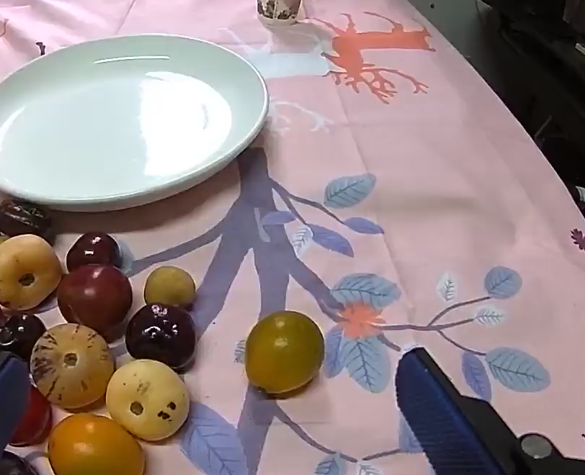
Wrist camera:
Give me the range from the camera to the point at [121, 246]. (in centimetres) About 27.3 cm
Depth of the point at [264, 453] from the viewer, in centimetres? About 19.6 cm
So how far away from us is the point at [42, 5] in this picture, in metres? About 0.548 m
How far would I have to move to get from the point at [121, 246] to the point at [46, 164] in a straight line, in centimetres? About 10.8 cm
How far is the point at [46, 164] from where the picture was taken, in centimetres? About 30.5 cm
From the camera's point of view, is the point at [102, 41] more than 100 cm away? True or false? False
